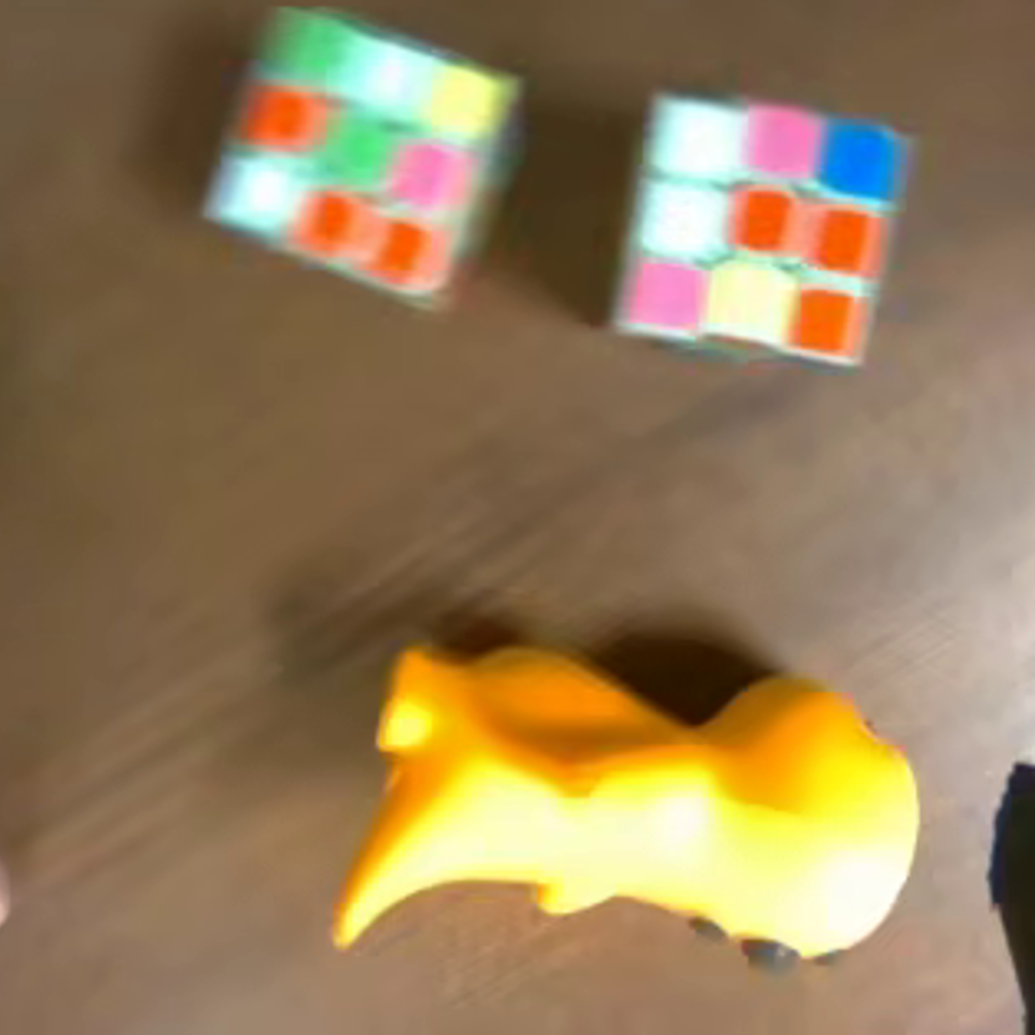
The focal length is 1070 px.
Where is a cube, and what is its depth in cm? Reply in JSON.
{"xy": [370, 143], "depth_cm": 25.6}
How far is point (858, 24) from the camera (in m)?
0.299
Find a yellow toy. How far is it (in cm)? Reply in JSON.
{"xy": [743, 819], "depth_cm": 25.0}
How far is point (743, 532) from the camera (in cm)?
30.8
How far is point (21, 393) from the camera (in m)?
0.329
